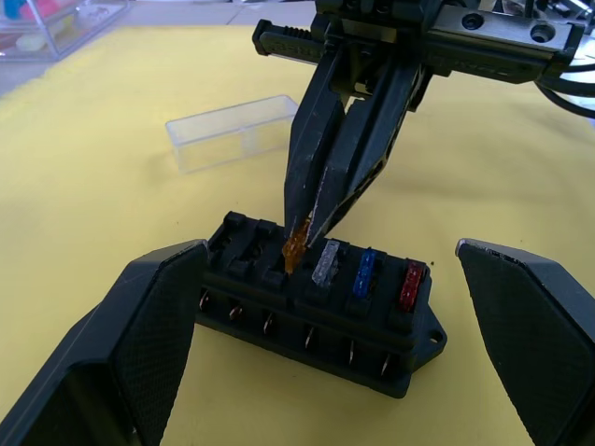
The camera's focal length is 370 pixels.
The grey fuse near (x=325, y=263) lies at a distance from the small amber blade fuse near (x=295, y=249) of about 1.7 cm.
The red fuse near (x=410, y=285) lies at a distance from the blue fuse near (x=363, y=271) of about 1.7 cm.
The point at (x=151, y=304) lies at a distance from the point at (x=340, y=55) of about 10.7 cm.
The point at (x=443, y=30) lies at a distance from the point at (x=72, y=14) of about 54.2 cm.
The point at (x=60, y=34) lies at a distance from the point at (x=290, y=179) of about 49.3 cm.
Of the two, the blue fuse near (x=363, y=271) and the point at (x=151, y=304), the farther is the blue fuse near (x=363, y=271).
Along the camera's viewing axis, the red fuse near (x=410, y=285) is 13.1 cm out.
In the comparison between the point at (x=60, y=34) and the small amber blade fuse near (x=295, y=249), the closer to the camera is the small amber blade fuse near (x=295, y=249).
